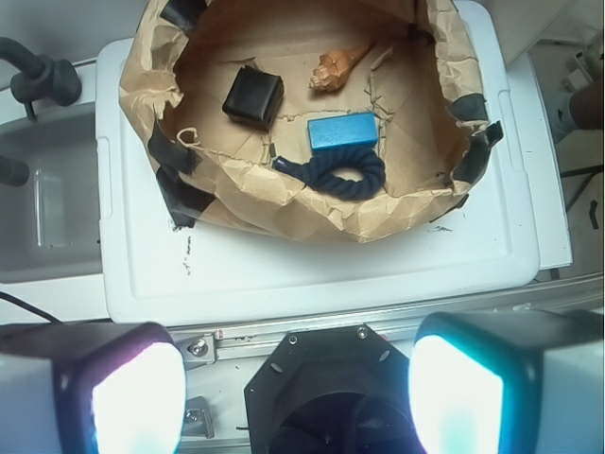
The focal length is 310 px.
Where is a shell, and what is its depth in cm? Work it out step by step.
Position in the image: (337, 68)
Opposite edges: (325, 54), (349, 72)
Apparent size = sqrt((349 - 325)^2 + (72 - 54)^2) = 30 px
Real size ≈ 2.8 cm
Depth = focal length * real size / apparent size = 310 * 2.8 / 30 = 28.9 cm
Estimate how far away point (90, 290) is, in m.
0.298
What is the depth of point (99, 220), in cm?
30.1
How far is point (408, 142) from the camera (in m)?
0.292
